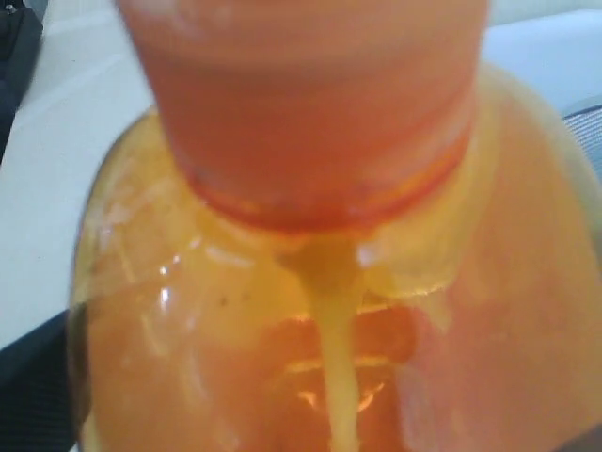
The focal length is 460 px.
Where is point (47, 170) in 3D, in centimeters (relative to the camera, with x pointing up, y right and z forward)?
(3.0, -20.8, 38.5)

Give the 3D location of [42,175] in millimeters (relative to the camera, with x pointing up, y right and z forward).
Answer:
(26, -210, 383)

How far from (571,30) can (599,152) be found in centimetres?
16.9

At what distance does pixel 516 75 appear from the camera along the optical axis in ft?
1.22

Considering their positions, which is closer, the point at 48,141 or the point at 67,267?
the point at 67,267

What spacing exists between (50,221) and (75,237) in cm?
3.0

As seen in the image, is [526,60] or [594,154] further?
[526,60]

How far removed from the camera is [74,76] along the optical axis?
1.495 ft

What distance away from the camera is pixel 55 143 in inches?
15.91

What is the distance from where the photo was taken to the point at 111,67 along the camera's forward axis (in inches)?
17.61

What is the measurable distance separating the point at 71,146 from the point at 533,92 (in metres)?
0.38

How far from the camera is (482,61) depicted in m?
0.39

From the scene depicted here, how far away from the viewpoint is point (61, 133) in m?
0.41

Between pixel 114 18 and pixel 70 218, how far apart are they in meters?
0.26

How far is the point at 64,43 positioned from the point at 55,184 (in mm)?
207

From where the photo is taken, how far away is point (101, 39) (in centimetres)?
47.9

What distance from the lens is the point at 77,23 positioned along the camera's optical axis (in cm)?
51.4

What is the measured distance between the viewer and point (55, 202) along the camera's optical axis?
0.36 meters

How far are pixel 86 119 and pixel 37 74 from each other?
0.11 metres

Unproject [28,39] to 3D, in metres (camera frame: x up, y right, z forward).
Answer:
(0.172, -0.278, 0.480)
